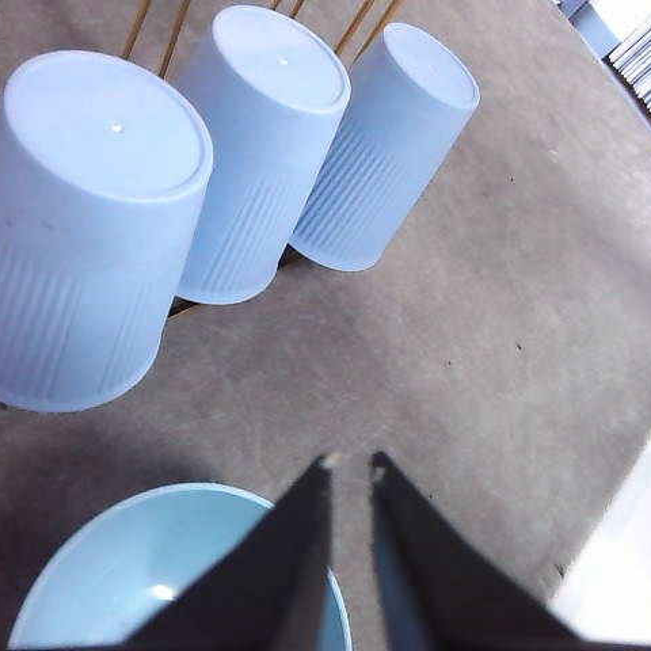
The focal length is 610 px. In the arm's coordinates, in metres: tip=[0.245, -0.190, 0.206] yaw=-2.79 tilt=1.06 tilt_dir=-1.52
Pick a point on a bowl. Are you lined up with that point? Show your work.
Bowl: pixel (167, 585)
Where the gripper would land if lowered straight down: (142, 631)
Offset right in the image ≈ 0.004 m
Offset up in the image ≈ 0.016 m
Image right, in the arm's axes = (cos(yaw), sin(yaw)) = (cos(-2.79), sin(-2.79)) = (-0.939, -0.344)
Image up, in the arm's axes = (-sin(yaw), cos(yaw)) = (0.344, -0.939)
Move = offset right × image right + offset up × image up = 0.004 × (-0.939, -0.344) + 0.016 × (0.344, -0.939) = (0.002, -0.016) m
New position = tip + move = (0.245, -0.190) + (0.002, -0.016) = (0.247, -0.206) m
Length of the move = √(0.002² + (-0.016)²) = 0.016 m
Lined up (within 0.02 m)? 0.016 < 0.02, so yes
